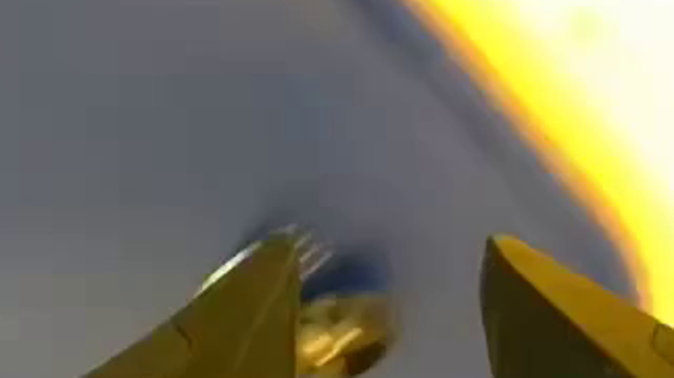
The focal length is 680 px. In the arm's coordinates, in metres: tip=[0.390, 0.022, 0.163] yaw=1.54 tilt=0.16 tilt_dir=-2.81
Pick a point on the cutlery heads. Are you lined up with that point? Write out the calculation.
Cutlery heads: pixel (324, 320)
Going straight down, the gripper lands at: (370, 110)
Offset right in the image ≈ -0.017 m
Offset up in the image ≈ -0.088 m
Image right, in the arm's axes = (cos(yaw), sin(yaw)) = (cos(1.54), sin(1.54)) = (0.031, 1.000)
Image up, in the arm's axes = (-sin(yaw), cos(yaw)) = (-1.000, 0.031)
Move = offset right × image right + offset up × image up = -0.017 × (0.031, 1.000) + (-0.088) × (-1.000, 0.031) = (0.087, -0.020) m
Target = tip + move = (0.390, 0.022) + (0.087, -0.020) = (0.477, 0.002) m
Length of the move = √(0.087² + (-0.020)²) = 0.089 m
Lined up (within 0.02 m)? 0.089 ≥ 0.02, so no
